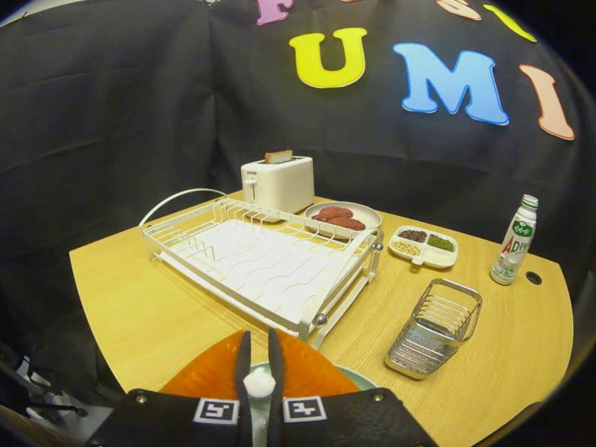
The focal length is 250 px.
How far away from the viewer does the dish rack at <263, 264> sit, in cm? Number only. Answer: 43.2
What's the z-distance of the toaster at <278, 182> from the camera, in cm? Number only. Answer: 60.2
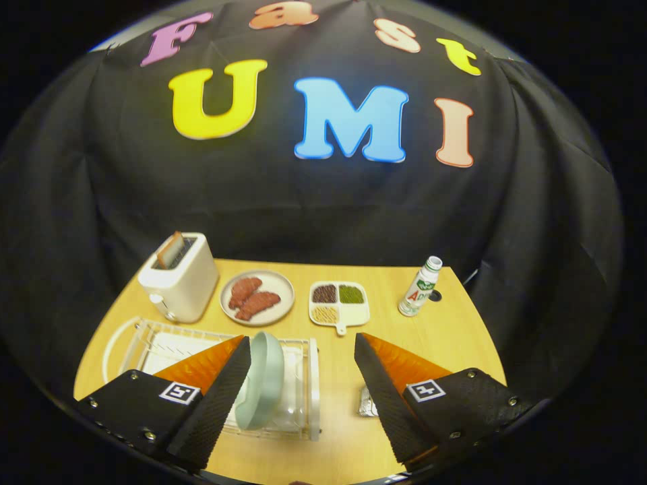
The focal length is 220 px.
How far away from the viewer does the point at <209, 118> sit, in cm? Number only. Answer: 46.5
What's the z-distance of the small bottle at <420, 286> from the camera, in cm? Number only. Answer: 46.6
